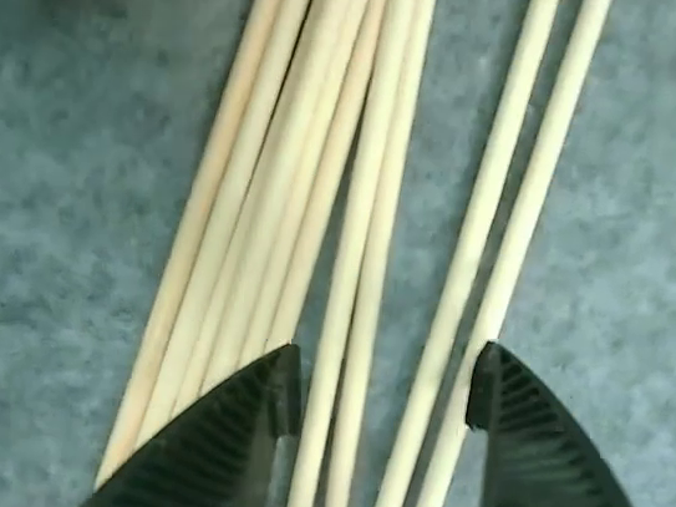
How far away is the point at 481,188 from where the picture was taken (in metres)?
0.13

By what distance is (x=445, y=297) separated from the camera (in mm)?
131

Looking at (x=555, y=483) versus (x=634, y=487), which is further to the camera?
(x=634, y=487)

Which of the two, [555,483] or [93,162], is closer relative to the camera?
[555,483]

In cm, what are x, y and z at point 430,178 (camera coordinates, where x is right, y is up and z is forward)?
(2.2, 1.7, 13.1)

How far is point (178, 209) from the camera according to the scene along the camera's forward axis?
0.429 ft

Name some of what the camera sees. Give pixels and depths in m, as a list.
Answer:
- loose chopsticks (308, 147): 0.128 m

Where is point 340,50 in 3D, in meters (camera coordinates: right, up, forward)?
(0.001, 0.045, 0.126)

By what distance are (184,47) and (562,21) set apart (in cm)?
8.7

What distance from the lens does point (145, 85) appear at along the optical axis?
0.425 ft

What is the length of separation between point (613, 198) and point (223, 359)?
0.324ft

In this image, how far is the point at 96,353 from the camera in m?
0.13

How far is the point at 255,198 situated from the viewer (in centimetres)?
13.0

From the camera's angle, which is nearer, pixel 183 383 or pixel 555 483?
pixel 555 483

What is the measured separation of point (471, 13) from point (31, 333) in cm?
12.6

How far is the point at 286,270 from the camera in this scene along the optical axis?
5.13 inches

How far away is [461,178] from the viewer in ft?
0.43
